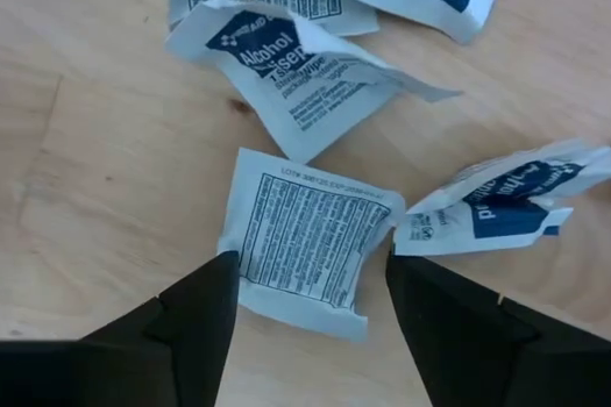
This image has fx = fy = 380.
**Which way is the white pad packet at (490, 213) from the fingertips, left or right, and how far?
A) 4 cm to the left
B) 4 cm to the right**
B

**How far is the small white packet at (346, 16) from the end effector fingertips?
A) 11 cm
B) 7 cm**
B

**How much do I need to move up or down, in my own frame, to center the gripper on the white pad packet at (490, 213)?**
2 cm up

